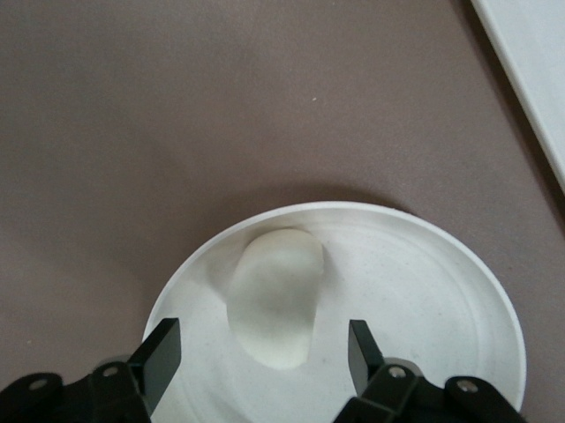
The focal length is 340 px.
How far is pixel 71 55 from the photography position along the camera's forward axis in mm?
165

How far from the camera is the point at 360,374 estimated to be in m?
0.129

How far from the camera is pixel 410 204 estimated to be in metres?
0.177

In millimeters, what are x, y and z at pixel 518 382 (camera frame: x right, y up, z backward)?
(124, -89, -180)

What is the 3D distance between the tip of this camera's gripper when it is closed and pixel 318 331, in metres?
0.041

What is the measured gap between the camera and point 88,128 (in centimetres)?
17.2

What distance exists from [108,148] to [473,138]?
184 millimetres

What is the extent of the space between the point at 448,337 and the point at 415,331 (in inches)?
0.72

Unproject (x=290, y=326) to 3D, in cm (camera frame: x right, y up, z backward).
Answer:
(0.2, -4.9, -14.9)

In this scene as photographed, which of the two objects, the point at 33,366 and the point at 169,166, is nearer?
the point at 169,166

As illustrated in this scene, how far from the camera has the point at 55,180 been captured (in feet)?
0.588

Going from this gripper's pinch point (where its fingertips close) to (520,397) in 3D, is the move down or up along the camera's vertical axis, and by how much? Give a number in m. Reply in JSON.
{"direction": "down", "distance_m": 0.035}

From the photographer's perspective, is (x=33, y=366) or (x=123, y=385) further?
(x=33, y=366)

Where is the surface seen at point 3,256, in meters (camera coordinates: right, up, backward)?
(-0.158, -0.023, -0.190)

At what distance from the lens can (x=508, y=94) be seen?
0.164 meters

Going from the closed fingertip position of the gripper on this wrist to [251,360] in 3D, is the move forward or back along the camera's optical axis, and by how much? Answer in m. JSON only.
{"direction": "forward", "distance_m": 0.033}

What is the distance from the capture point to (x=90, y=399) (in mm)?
99

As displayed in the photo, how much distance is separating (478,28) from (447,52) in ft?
0.057

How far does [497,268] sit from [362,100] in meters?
0.116

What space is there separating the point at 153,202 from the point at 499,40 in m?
0.184

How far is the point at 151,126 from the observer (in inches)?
6.74

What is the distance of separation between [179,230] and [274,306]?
70mm

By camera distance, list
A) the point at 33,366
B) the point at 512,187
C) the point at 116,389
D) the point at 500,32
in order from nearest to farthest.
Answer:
the point at 116,389 → the point at 500,32 → the point at 512,187 → the point at 33,366

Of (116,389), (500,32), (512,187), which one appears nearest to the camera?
(116,389)

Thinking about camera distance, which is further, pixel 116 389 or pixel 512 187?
pixel 512 187

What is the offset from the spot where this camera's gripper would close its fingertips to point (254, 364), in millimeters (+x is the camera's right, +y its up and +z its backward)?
(-7, -25, -34)

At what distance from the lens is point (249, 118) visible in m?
0.169
